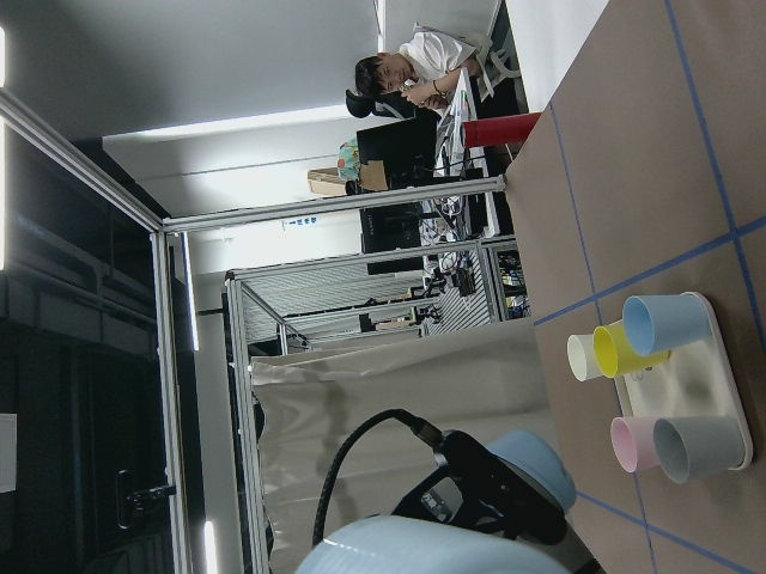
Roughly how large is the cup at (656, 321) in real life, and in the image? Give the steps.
Actual size ≈ 9.8 cm
Endpoints: (625, 329), (705, 309)
Apparent size = √((705 - 625)² + (329 - 309)²) = 82 px
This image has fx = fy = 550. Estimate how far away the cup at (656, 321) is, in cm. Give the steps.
Distance from the camera = focal length · actual size / apparent size = 550 · 9.8 / 82 = 65.7 cm
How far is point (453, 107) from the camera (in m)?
2.376
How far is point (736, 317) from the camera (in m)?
0.639
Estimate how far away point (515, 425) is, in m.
1.944
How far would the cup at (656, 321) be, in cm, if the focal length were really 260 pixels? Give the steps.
Distance from the camera = focal length · actual size / apparent size = 260 · 9.8 / 82 = 31.1 cm
